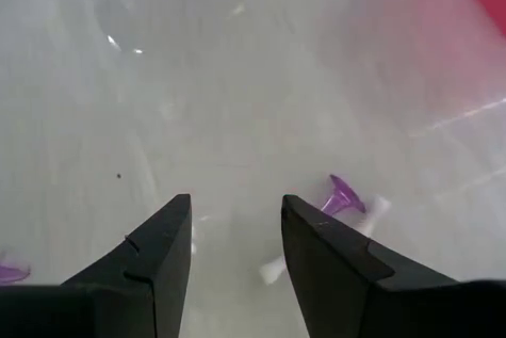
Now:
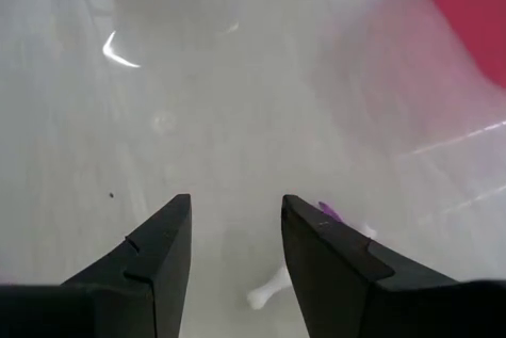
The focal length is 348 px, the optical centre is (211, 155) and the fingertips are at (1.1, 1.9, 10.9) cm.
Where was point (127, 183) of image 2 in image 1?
[135, 165]
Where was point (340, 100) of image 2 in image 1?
[350, 76]
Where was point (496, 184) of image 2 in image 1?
out of view
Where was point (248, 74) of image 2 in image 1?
[255, 55]
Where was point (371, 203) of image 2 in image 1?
[385, 177]
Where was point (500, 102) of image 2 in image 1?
out of view
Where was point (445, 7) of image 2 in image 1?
out of view
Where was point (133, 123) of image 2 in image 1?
[140, 108]
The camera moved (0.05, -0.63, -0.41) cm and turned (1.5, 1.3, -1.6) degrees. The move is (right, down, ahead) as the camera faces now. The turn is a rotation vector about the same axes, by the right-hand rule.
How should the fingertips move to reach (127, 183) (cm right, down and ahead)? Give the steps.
Match in image 1: (135, 165)
Lens distortion: small, but there's too little parallax to triangulate reliably
Depth: about 19.5 cm
Right of the camera = (x - centre x) * depth / focal length = (127 - 211) * 19.5 / 348 = -4.7 cm
Down from the camera = (y - centre y) * depth / focal length = (183 - 155) * 19.5 / 348 = 1.6 cm
From the fingertips = (right, down, depth) - fingertips = (-4.7, 1.6, 19.5) - (1.1, 1.9, 10.9) = (-5.8, -0.3, 8.6) cm
Between the fingers? no
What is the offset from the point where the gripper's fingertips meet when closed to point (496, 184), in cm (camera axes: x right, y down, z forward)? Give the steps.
Match in image 1: out of view, so can't triangulate
Depth: about 18.4 cm
Right of the camera: about 15.4 cm
Down from the camera: about 1.6 cm
From the fingertips = (right, down, depth) - fingertips = (15.4, 1.6, 18.4) - (1.1, 1.9, 10.9) = (14.3, -0.3, 7.5) cm
Between the fingers? no
